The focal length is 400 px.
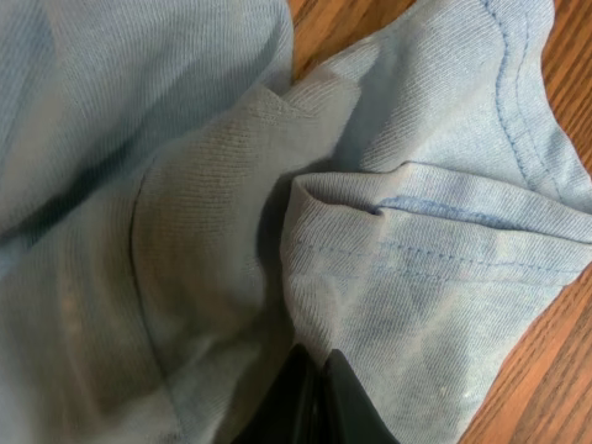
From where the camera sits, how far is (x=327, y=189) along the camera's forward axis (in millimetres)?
91

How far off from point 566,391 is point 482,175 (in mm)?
86

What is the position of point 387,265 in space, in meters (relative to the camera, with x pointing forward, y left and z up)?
(0.100, -0.023, -0.011)

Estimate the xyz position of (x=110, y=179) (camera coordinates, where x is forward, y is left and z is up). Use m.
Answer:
(0.089, 0.040, 0.009)

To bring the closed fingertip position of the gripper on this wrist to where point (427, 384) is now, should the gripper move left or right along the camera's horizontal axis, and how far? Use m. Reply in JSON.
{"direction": "right", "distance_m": 0.032}

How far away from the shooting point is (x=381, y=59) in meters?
0.09

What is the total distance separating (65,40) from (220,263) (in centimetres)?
5.1

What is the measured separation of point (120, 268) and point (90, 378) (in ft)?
0.09

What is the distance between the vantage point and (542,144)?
10.3 cm

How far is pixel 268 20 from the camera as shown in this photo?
8.6 centimetres

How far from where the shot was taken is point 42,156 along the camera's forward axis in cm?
8.0

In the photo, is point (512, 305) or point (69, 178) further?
point (512, 305)

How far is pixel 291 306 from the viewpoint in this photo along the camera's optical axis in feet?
0.30

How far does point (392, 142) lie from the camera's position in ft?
0.29

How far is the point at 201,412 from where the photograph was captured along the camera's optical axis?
3.98 inches

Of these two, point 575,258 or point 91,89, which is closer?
point 91,89

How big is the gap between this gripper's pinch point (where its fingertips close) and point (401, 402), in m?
0.03

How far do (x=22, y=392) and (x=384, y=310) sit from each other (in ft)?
0.29

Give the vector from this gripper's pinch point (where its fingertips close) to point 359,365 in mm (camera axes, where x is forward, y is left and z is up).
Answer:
(9, -12, -4)

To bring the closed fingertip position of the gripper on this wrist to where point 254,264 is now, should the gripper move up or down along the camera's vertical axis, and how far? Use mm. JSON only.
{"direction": "up", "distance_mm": 24}

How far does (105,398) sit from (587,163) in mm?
143

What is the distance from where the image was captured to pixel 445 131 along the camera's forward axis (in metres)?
0.10

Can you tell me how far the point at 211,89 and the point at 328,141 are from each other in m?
0.03

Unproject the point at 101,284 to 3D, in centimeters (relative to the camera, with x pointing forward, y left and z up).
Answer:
(9.1, 4.3, -1.4)
